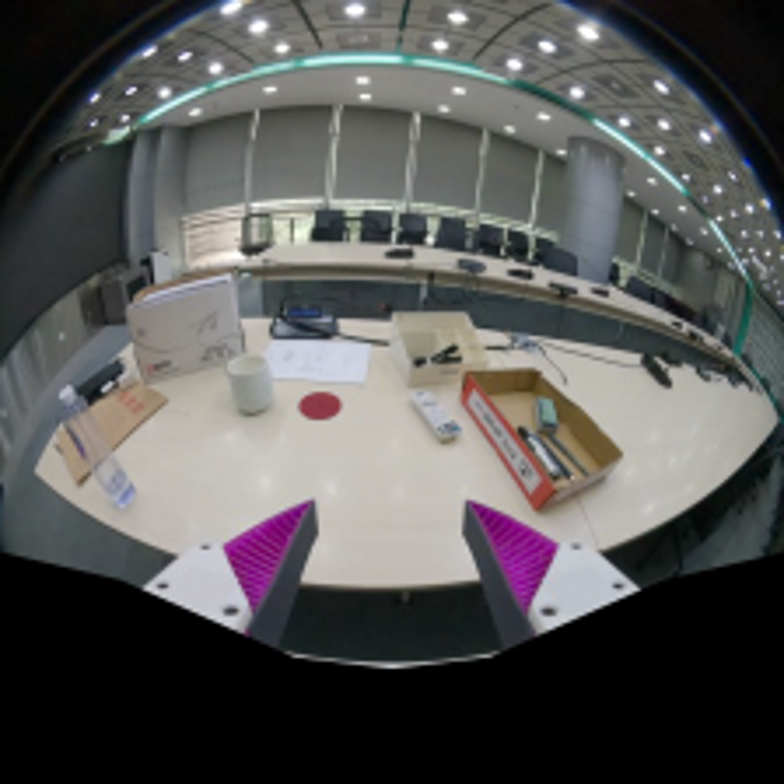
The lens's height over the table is 405 millimeters.
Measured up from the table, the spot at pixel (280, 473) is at 0 millimeters.
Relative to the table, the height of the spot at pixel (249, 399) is 45 millimeters.
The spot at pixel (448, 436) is 17 millimeters above the table.
